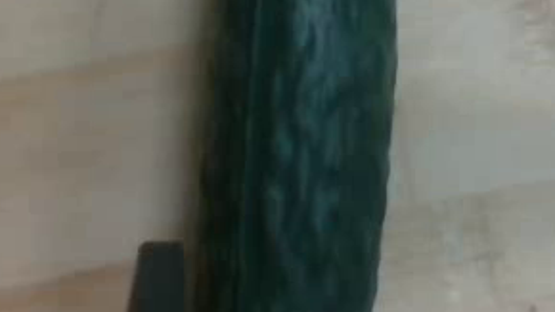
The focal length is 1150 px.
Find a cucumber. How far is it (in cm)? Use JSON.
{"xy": [305, 48], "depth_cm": 22.7}
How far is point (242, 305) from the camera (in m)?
0.217
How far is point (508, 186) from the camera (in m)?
0.254
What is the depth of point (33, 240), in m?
0.262
